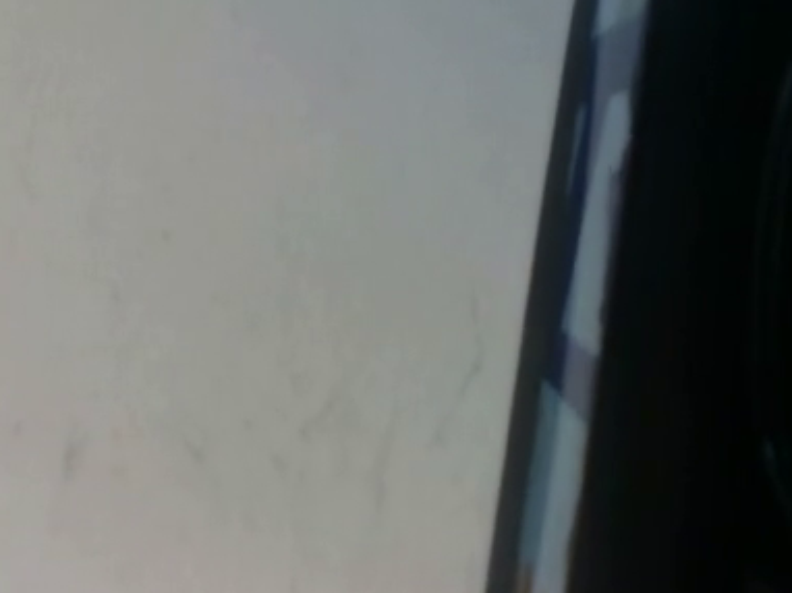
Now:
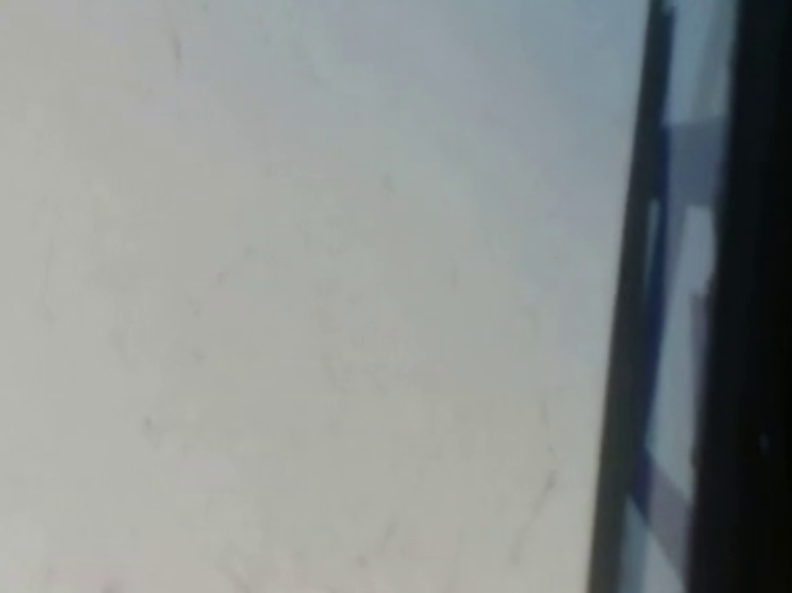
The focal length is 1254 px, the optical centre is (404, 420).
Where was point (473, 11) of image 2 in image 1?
out of view
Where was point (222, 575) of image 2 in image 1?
[175, 441]
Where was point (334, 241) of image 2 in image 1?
[292, 139]
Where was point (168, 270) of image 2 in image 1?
[140, 157]
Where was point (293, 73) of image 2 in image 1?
out of view
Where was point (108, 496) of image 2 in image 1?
[74, 363]
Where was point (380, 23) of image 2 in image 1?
out of view
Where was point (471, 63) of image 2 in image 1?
out of view
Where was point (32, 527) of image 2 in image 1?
[1, 389]
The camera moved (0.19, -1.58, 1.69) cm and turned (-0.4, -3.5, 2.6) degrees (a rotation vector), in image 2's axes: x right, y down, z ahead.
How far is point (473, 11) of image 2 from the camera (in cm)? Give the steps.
In image 1: out of view, so can't triangulate
Depth by eye ≈ 13.6 cm
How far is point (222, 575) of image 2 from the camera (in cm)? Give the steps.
In image 1: (175, 441)
Lens distortion: small
With the camera's turn undone = (175, 441) rotated by (0.4, 3.5, -2.6) degrees = (254, 441)
Shift in y = 441 − 575 = -134 px
Pixels from centre = 441 − 420 = 21 px
Depth = (focal length × move down − pixels from centre × move ahead) ÷ shift = (1254 × (-1.58) − 21 × 1.69) ÷ (-134) = (-1981.32 − 35.49) ÷ (-134) = -2016.81 ÷ (-134) = 15.1 cm
